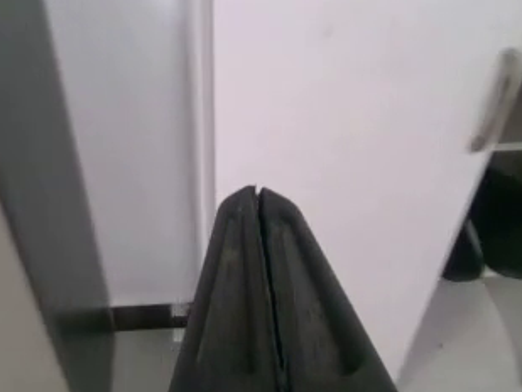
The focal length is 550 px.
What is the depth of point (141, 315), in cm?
113.7
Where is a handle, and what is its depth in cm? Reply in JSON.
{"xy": [502, 98], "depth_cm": 47.9}
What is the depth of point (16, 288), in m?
0.630
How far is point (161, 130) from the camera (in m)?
0.849
